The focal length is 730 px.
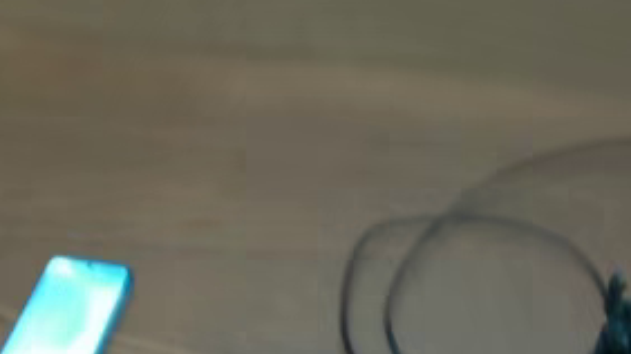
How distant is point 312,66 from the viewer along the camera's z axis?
2.619 ft

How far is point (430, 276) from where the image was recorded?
0.60 meters

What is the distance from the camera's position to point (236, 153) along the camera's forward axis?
0.70 m

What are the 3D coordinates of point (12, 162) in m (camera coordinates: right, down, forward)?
(-0.302, -0.014, 0.699)

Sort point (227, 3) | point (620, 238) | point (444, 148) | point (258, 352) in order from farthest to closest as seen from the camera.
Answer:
1. point (227, 3)
2. point (444, 148)
3. point (620, 238)
4. point (258, 352)

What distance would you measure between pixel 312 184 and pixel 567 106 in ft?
0.89

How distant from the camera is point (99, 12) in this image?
83.7 cm

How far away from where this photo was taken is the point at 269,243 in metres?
0.63

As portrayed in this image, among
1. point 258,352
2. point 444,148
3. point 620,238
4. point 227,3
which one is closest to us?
point 258,352

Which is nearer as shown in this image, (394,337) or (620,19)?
(394,337)

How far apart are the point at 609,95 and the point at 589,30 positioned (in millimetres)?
72

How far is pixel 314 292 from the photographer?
59.2 centimetres

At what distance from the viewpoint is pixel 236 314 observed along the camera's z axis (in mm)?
579

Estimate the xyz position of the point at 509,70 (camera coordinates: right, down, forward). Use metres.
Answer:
(0.200, -0.113, 0.775)

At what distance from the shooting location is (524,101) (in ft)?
2.46

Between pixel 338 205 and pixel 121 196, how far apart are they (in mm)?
199

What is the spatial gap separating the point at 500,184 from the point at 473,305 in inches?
5.28

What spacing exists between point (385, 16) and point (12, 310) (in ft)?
1.50

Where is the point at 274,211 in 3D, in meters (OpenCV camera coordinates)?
(-0.038, 0.029, 0.651)

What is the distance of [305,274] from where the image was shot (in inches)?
23.80

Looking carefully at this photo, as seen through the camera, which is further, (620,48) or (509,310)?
(620,48)

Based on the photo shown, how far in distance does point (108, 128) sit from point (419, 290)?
0.35 meters

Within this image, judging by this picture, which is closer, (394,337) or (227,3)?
(394,337)
